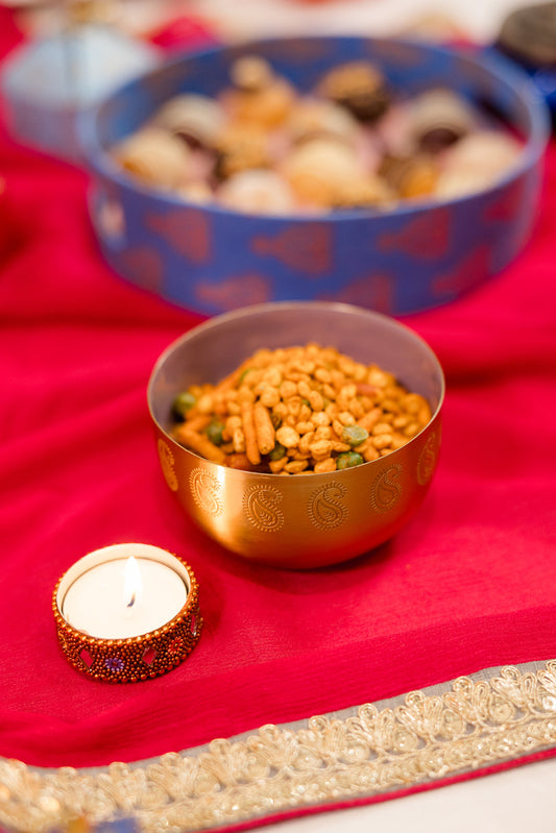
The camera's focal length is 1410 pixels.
If I'm looking through this camera, how far away is the red beaded holder at (134,647)? Round it.
approximately 47 cm
width of the gold metal bowl? Round it.
approximately 10 cm
What's the grasp width for the beaded candle holder at (127,613)? Round it.
approximately 5 cm
The gold metal bowl at (299,497) is how far from the red beaded holder at (134,647)? Round it.
approximately 8 cm
How wide is the red beaded holder at (134,647) from the gripper's point of view? Round it.
approximately 5 cm
The white sweet at (257,193) — real length? Round it.
approximately 4 cm
Depth estimate for the beaded candle holder at (127,613), please. Round it.
approximately 48 cm
In the real world, how long is the blue blurred object at (317,243)? Round it.
approximately 21 cm
